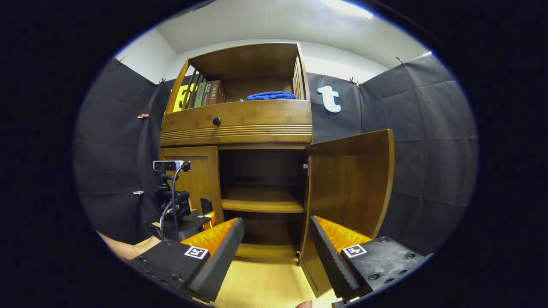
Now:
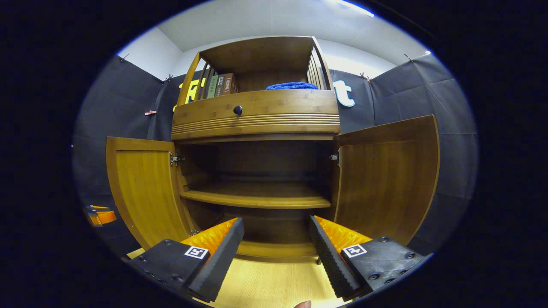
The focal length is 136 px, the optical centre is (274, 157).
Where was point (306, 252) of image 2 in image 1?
[285, 254]
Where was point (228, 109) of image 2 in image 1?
[208, 120]
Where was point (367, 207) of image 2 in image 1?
[329, 215]
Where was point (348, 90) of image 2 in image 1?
[335, 95]
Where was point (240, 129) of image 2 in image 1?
[219, 139]
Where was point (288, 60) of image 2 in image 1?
[273, 67]
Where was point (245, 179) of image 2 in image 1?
[230, 183]
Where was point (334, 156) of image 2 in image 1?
[305, 165]
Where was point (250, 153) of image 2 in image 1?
[235, 158]
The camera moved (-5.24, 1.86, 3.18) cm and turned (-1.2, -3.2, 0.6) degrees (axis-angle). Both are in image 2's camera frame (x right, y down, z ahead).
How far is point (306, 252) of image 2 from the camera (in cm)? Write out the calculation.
In image 1: (285, 254)
Lens distortion: too large to triangulate
Depth ≈ 43.1 cm
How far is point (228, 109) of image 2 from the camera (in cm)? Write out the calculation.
In image 1: (208, 120)
Lens distortion: too large to triangulate
Depth ≈ 36.2 cm
